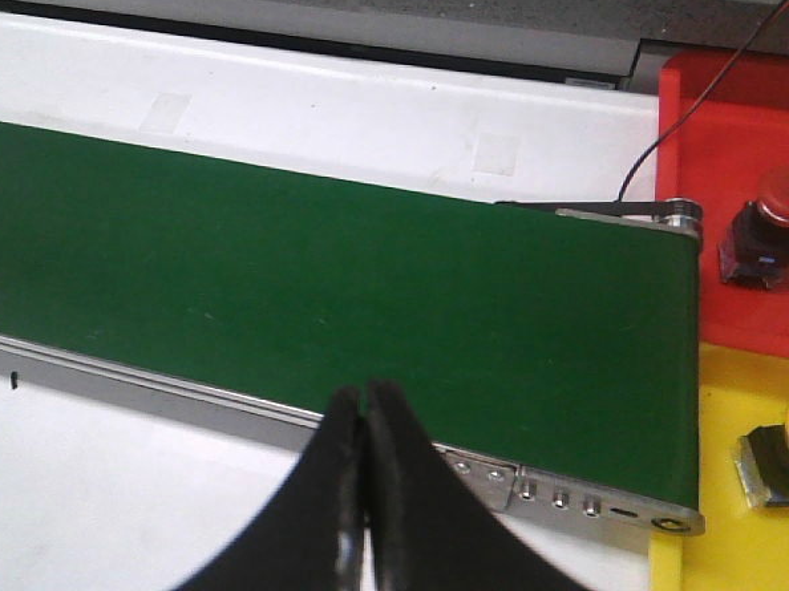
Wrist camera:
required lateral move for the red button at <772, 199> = right
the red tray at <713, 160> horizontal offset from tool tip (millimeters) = right 248
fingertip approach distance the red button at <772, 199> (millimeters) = 250
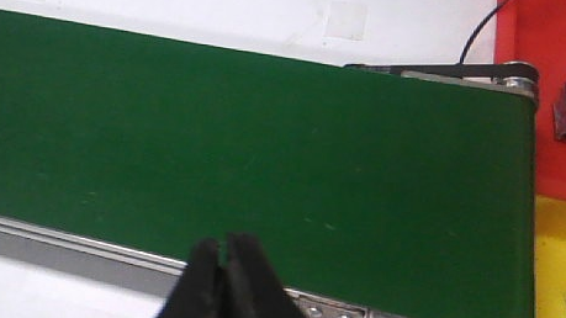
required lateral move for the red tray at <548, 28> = right
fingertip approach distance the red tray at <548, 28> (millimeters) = 368
